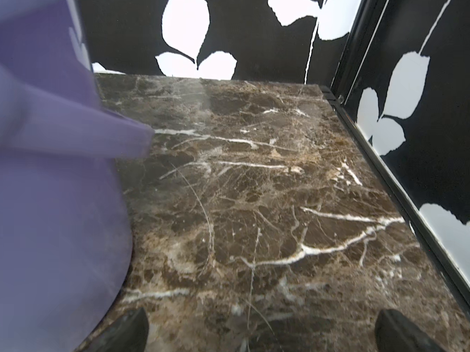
left or right from the gripper to the lilac bucket at [28, 228]: Left
the lilac bucket at [28, 228] along-axis offset from the jaw tips: 0.2 inches
Own-frame vertical TCP shift toward the lilac bucket at [28, 228]: Up
